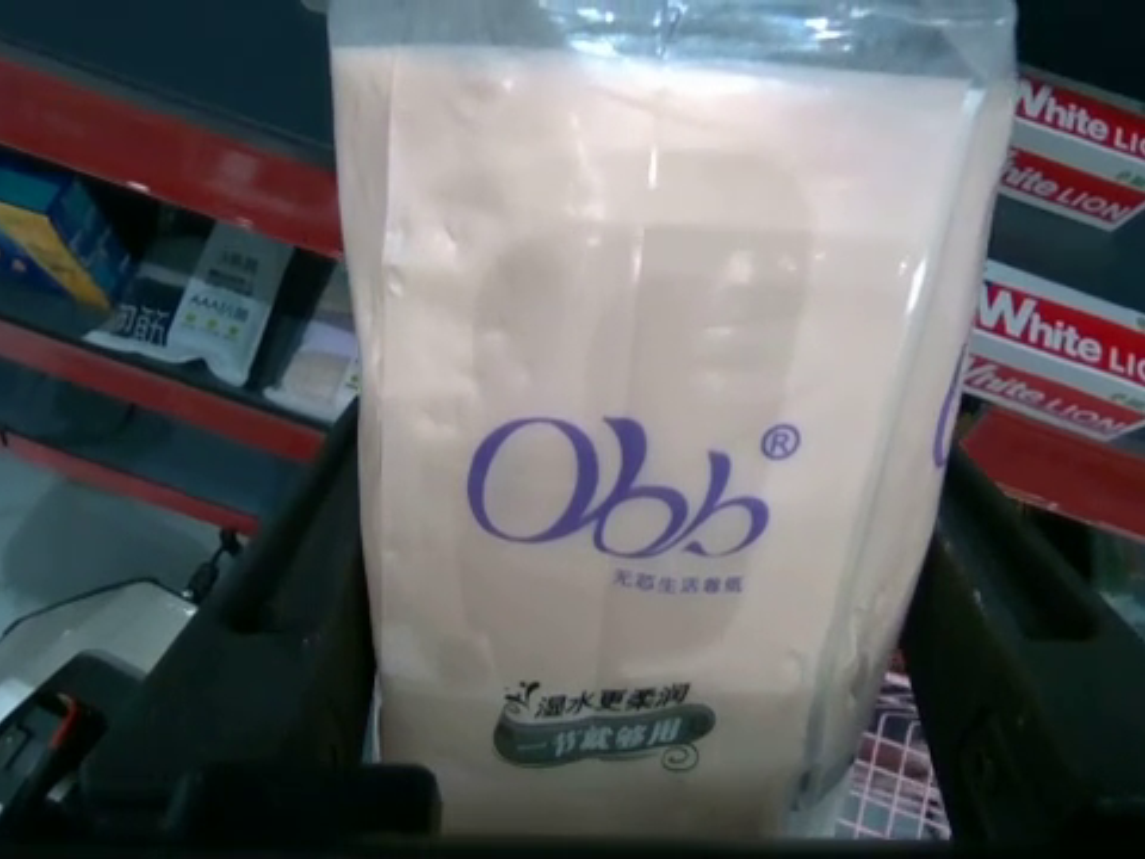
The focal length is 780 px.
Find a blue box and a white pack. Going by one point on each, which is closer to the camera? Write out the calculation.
Blue box: pixel (8, 211), depth ≈ 61.6 cm
White pack: pixel (666, 199), depth ≈ 6.8 cm
Depths: 6.8 < 61.6
Answer: white pack
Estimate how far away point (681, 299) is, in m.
0.07
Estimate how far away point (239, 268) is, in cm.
73.9
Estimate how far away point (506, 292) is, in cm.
7.2
